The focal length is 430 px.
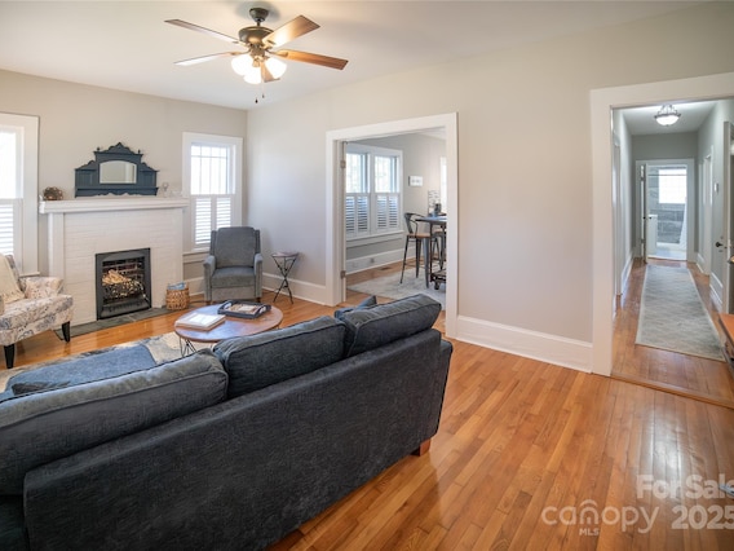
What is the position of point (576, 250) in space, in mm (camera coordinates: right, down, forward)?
(1716, -207, 3580)

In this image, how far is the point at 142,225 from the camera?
516cm

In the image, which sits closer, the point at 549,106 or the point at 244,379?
the point at 244,379

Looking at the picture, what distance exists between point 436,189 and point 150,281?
635cm

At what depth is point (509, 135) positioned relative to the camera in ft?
12.6

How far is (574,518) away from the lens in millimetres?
1935

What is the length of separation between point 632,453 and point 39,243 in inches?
222

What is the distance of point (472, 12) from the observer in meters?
3.05

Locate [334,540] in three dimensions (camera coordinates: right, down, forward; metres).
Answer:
(-0.14, 1.09, 1.78)

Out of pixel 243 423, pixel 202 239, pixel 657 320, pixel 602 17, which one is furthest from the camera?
pixel 202 239

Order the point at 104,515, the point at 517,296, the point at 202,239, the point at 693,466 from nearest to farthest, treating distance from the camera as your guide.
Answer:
the point at 104,515 < the point at 693,466 < the point at 517,296 < the point at 202,239

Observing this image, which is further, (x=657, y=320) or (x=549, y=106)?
(x=657, y=320)

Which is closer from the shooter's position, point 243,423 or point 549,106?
point 243,423

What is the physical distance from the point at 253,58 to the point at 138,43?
4.32 feet

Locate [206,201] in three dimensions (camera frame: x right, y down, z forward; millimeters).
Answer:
(-2309, -1066, 6136)

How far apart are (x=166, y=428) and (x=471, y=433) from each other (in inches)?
73.2

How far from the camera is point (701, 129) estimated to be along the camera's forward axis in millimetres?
8290

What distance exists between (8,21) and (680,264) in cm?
1067

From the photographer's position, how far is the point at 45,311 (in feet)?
12.2

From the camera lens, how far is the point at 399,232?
8792 mm

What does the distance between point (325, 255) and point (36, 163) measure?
3.29 metres

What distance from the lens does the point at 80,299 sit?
4674 mm

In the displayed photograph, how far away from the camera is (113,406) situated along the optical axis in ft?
4.12
